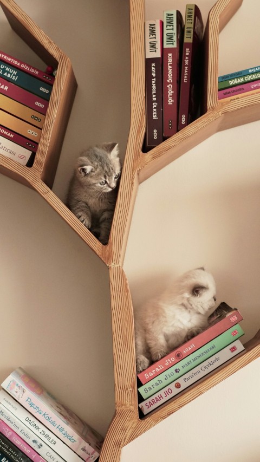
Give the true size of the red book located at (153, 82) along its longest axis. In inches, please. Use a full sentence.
Measured along its longest side, the red book located at (153, 82) is about 9.0 inches.
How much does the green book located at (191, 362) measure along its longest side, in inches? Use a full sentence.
Based on the photo, the length of the green book located at (191, 362) is estimated at 7.9 inches.
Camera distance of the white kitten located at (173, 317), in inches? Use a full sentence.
Measured from the camera, the white kitten located at (173, 317) is 41.9 inches away.
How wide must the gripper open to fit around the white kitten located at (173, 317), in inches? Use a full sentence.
For the white kitten located at (173, 317), the width is 3.7 inches.
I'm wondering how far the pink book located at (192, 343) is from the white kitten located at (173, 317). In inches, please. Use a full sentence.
The 3D distance between the white kitten located at (173, 317) and the pink book located at (192, 343) comes to 2.5 inches.
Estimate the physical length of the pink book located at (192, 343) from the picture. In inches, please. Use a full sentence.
The maximum extent of the pink book located at (192, 343) is roughly 7.9 inches.
